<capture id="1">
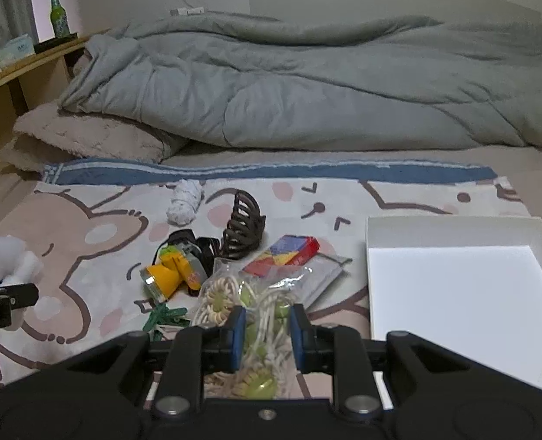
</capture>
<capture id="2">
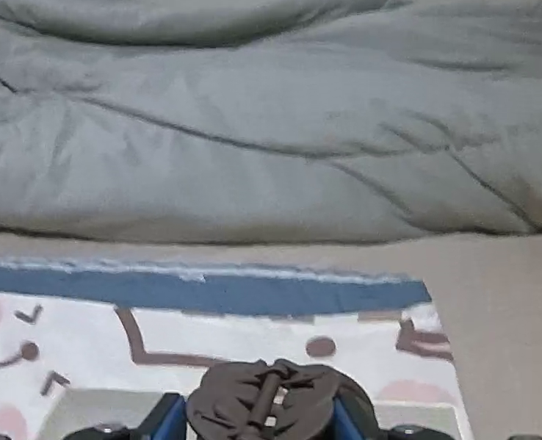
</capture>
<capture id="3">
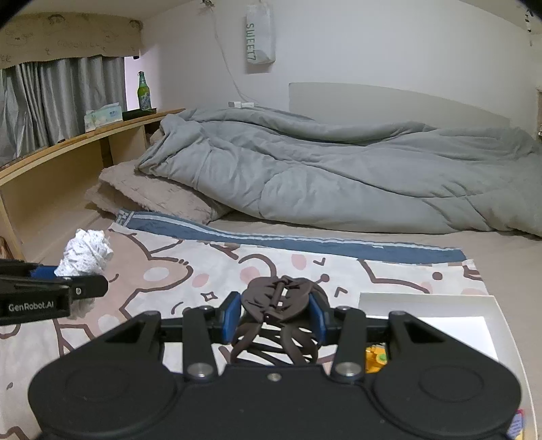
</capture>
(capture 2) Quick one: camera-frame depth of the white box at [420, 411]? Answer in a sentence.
The white box at [420, 411] sits about 33.6 centimeters away.
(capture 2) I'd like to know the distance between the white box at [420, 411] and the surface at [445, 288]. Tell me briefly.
Close to 24.8 centimeters.
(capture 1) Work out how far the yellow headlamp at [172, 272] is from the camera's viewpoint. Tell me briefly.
38.6 centimeters.
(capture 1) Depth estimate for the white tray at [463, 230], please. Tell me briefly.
Somewhere near 38.0 centimeters.
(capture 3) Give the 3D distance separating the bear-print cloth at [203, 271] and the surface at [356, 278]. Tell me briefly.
Best guess: 31.5 centimeters.
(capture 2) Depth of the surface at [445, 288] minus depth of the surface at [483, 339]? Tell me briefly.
7.6 centimeters, approximately.
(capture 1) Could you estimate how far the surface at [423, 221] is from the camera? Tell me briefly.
Looks like 38.4 centimeters.
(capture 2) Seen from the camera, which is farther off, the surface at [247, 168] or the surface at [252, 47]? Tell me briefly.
the surface at [252, 47]
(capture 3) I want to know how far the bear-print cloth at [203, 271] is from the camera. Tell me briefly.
52.2 centimeters from the camera.
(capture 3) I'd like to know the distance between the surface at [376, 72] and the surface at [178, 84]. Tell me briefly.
About 100.8 centimeters, straight-line.
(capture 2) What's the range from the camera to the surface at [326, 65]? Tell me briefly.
Somewhere near 74.5 centimeters.
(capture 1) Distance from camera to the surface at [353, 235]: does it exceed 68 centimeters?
no
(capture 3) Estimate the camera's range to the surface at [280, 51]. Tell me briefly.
94.2 centimeters or so.
